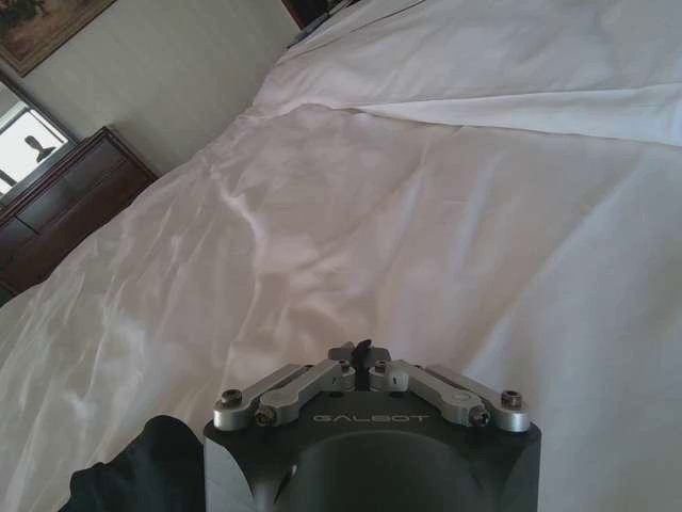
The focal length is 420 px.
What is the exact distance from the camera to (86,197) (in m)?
2.549

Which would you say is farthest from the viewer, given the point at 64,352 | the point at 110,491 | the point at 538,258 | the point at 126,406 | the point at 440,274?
the point at 64,352

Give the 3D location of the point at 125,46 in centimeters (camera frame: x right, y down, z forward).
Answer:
(-141.7, -143.6, 277.8)

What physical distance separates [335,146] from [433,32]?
0.177 metres

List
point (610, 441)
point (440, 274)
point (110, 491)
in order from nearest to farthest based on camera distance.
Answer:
point (610, 441) → point (440, 274) → point (110, 491)

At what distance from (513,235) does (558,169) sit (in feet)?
0.198

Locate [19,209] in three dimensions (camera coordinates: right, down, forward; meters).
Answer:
(-1.862, -0.296, 2.432)

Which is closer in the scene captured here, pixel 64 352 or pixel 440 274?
pixel 440 274

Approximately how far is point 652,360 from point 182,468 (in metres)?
0.287

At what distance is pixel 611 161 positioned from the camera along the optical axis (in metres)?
0.255

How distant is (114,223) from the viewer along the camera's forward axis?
1253mm

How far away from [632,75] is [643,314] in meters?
0.159

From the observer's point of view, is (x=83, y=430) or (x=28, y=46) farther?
(x=28, y=46)

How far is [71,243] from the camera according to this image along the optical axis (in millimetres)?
2591

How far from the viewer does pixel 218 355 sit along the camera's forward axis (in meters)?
0.407

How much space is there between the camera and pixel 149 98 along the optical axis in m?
2.927

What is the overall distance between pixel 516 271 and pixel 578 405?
0.277ft

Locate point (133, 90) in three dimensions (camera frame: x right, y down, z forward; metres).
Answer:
(-1.404, -1.179, 2.873)

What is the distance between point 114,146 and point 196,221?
2196 mm

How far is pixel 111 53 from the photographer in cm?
276.1

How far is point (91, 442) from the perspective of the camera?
1.370 ft

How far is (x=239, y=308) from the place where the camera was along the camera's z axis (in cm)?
44.0
